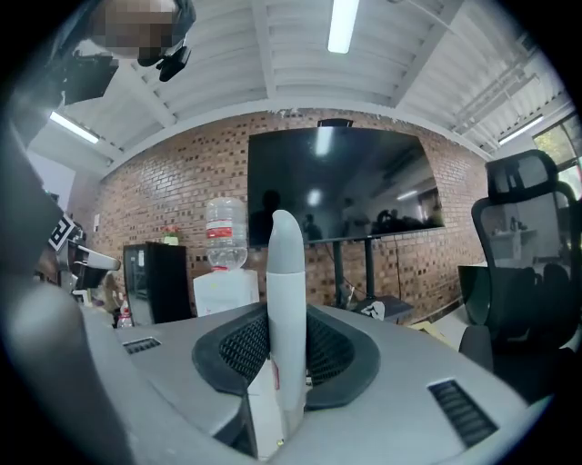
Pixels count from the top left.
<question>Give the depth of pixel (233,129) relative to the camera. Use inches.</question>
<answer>About 48.9 in.</answer>
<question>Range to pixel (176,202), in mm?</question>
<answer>Maybe 1153 mm.</answer>
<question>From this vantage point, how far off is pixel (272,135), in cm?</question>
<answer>That's 77.1 cm.</answer>
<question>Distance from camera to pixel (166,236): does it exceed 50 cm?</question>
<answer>yes</answer>
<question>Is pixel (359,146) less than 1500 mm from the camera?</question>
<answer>yes</answer>
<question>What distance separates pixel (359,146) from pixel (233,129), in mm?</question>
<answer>It's about 1315 mm.</answer>
